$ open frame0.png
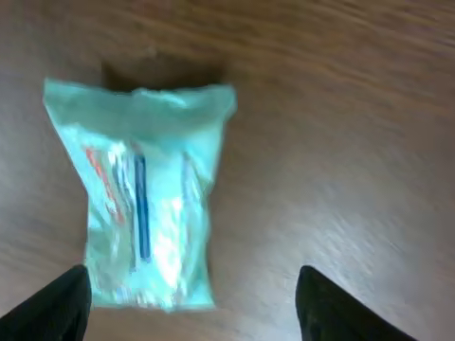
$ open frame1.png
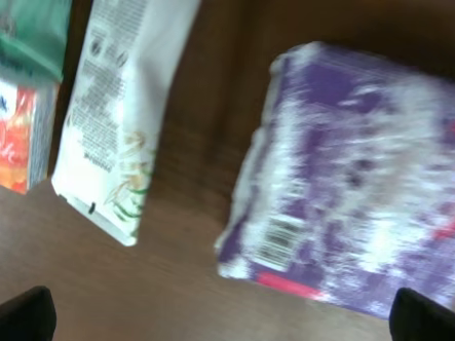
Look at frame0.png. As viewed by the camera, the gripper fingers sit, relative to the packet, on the right.
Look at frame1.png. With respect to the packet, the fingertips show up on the right side of the frame.
